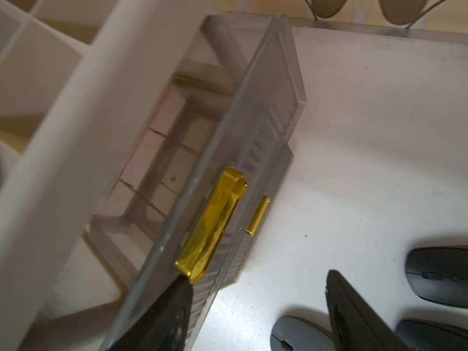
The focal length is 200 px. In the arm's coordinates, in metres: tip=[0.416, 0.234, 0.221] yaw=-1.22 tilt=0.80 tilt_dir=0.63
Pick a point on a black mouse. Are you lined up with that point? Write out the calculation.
Black mouse: at (454, 275)
Going straight down, the gripper lands at: (295, 254)
Gap right in the image ~ 0.172 m
Gap up in the image ~ -0.016 m
Image right, in the arm's axes = (cos(yaw), sin(yaw)) = (cos(-1.22), sin(-1.22)) = (0.344, -0.939)
Image up, in the arm's axes = (-sin(yaw), cos(yaw)) = (0.939, 0.344)
Move = gap right * image right + gap up * image up = 0.172 * (0.344, -0.939) + (-0.016) * (0.939, 0.344) = (0.044, -0.167) m
Target = tip + move = (0.416, 0.234) + (0.044, -0.167) = (0.460, 0.067) m
Distance to move = sqrt(0.044**2 + (-0.167)**2) = 0.173 m
Lined up (within 0.02 m)? 0.173 >= 0.02, so no
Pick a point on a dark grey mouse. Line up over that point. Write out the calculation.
Dark grey mouse: at (296, 335)
Going straight down, the gripper lands at: (295, 254)
Gap right in the image ~ -0.002 m
Gap up in the image ~ -0.087 m
Image right, in the arm's axes = (cos(yaw), sin(yaw)) = (cos(-1.22), sin(-1.22)) = (0.344, -0.939)
Image up, in the arm's axes = (-sin(yaw), cos(yaw)) = (0.939, 0.344)
Move = gap right * image right + gap up * image up = -0.002 * (0.344, -0.939) + (-0.087) * (0.939, 0.344) = (-0.082, -0.028) m
Target = tip + move = (0.416, 0.234) + (-0.082, -0.028) = (0.334, 0.206) m
Distance to move = sqrt((-0.082)**2 + (-0.028)**2) = 0.087 m
Lined up before the move (within 0.02 m)? 0.087 >= 0.02, so no
